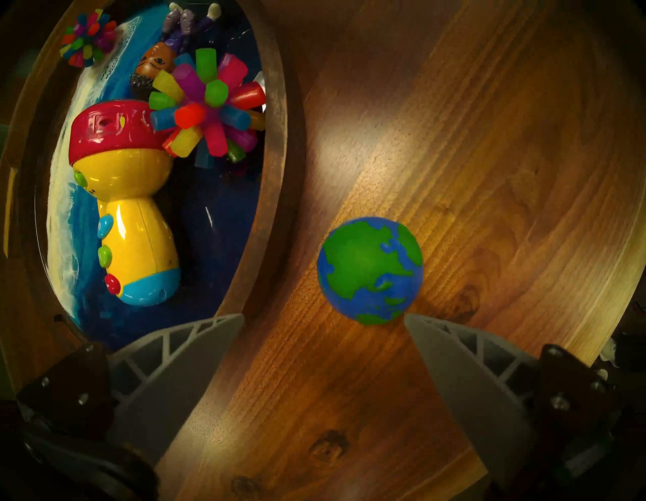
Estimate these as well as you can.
1. Estimate the real-world distance between the tray located at (279, 146) and the surface at (278, 450).
approx. 27.3 centimetres
2. What's the z-distance of the tray located at (279, 146) from the camera?
approx. 14.2 centimetres
3. distance from camera to the surface at (313, 402)?
approx. 20.6 centimetres
4. What depth does the camera see the surface at (128, 400) at?
approx. 5.1 centimetres
5. For this image, determine the depth of the surface at (239, 298).
approx. 15.9 centimetres
